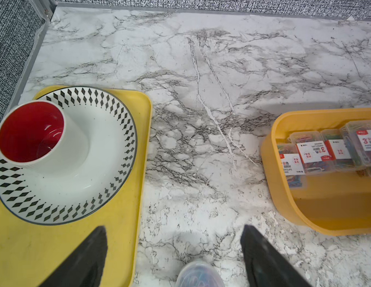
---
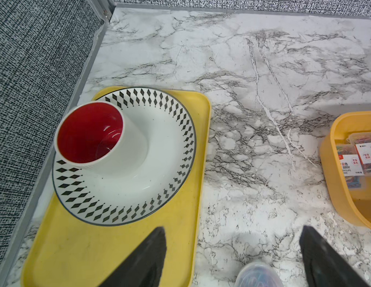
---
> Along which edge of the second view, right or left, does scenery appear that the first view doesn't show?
left
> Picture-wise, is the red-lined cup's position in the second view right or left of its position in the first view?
right
